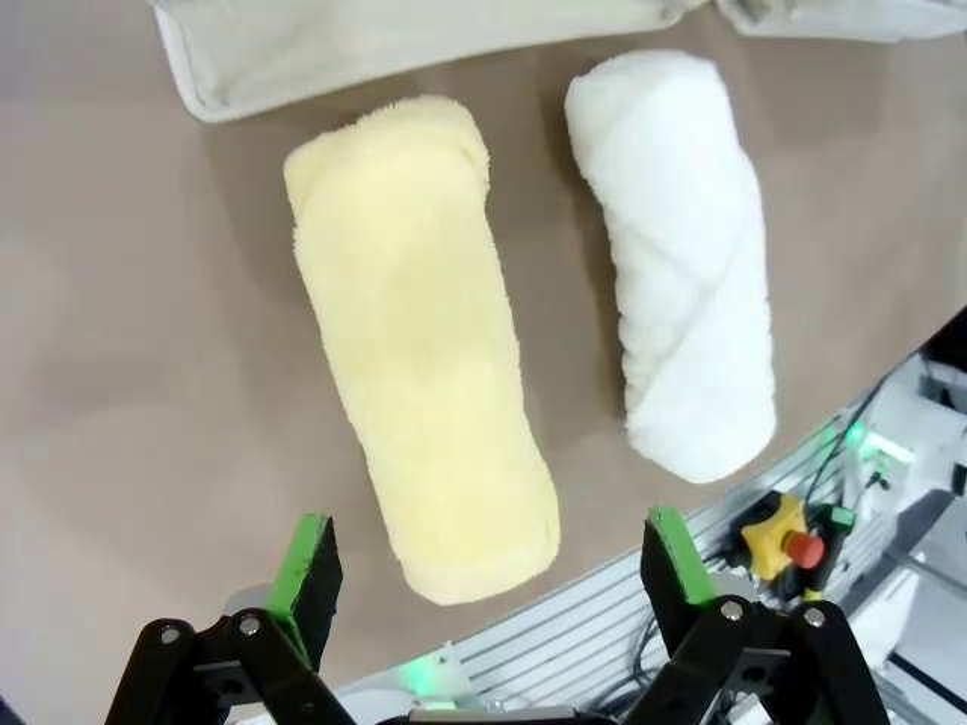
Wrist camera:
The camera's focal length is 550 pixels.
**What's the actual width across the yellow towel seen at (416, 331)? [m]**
Somewhere near 0.07 m.

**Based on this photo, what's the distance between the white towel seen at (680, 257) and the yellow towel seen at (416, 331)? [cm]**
Around 12 cm, point to point.

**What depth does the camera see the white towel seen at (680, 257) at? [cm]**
It's roughly 23 cm from the lens.

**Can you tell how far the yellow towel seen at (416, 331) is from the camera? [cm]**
Approximately 19 cm.

